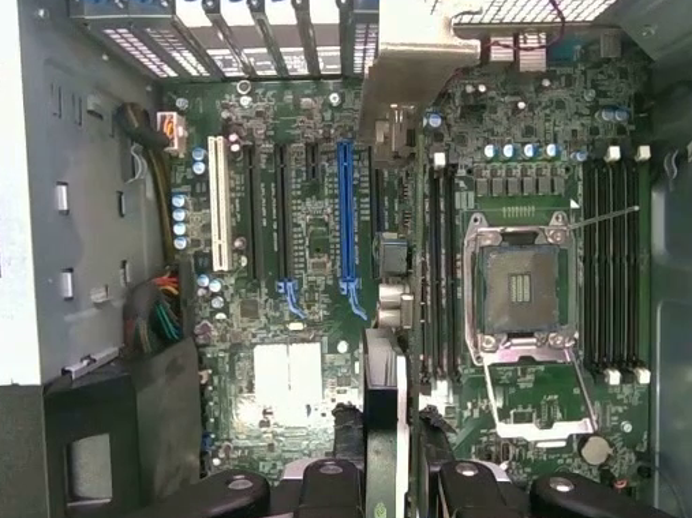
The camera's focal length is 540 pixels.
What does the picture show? It shows the inside of an open computer case with a green motherboard, and black gripper fingers at the bottom edge.
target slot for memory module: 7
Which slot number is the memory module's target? Slot 7
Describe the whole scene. An open computer case is seen from above, with a green motherboard full of slots, chips and connectors. A CPU socket with a metal frame sits on the right between banks of black memory slots, while expansion slots, one of them blue and one white, are on the left. Black gripper fingers reach in from the bottom.
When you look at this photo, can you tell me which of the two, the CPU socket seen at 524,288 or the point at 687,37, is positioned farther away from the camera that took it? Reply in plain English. The CPU socket seen at 524,288, it's more distant.
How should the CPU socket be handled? Gently, without touching any contacts
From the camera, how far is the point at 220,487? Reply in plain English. Estimated at 3.8 in.
